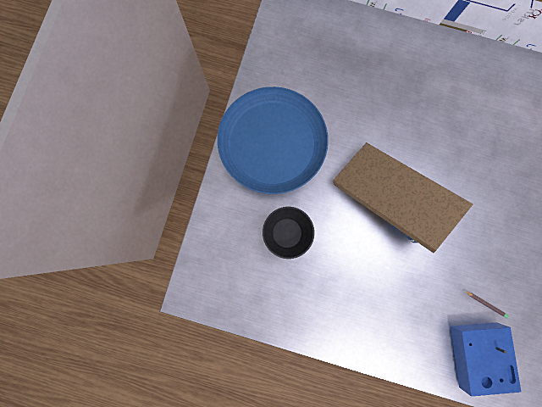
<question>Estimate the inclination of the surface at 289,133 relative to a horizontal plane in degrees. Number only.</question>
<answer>0</answer>
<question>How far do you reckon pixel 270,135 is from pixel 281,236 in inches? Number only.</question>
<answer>8.9</answer>
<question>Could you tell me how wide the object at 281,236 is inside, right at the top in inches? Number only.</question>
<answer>3.9</answer>
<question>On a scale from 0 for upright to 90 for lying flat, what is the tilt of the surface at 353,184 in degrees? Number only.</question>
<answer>69</answer>
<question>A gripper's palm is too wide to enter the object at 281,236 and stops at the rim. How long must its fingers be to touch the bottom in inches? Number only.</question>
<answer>1.8</answer>
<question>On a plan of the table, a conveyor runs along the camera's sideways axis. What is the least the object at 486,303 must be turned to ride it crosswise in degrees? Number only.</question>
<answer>63</answer>
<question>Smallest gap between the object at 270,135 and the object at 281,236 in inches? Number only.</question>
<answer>1.4</answer>
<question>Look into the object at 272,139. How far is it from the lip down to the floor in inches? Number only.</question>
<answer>1.0</answer>
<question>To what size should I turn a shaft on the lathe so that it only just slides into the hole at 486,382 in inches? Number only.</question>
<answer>0.8</answer>
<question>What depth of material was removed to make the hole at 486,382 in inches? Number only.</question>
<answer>0.4</answer>
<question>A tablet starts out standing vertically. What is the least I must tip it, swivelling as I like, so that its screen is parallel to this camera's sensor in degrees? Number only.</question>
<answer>83</answer>
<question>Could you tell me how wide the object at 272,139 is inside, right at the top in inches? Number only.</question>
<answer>9.2</answer>
